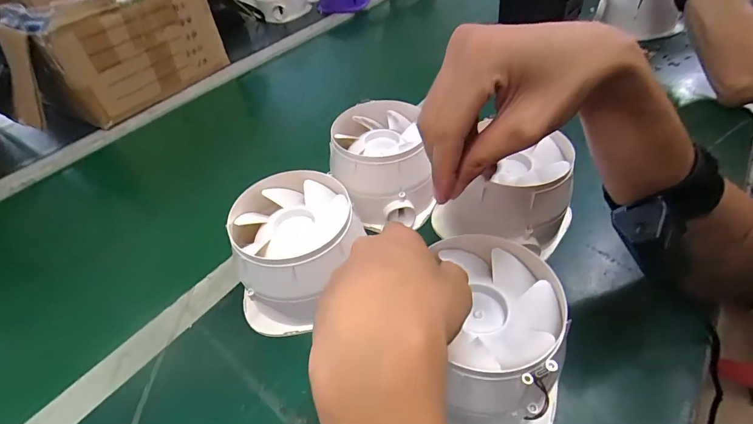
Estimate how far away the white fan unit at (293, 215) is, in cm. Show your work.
Opposite edges: (295, 170), (295, 334)
Real size ≈ 16.1 cm
Size in pixels = 334 - 170 = 164 px
Focal length ≈ 390 px
Depth = focal length · real size / size in pixels = 390 · 16.1 / 164 = 38.3 cm
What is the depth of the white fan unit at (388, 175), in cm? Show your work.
Opposite edges: (379, 100), (379, 231)
Real size ≈ 15.7 cm
Size in pixels = 231 - 100 = 131 px
Depth = focal length · real size / size in pixels = 390 · 15.7 / 131 = 46.7 cm
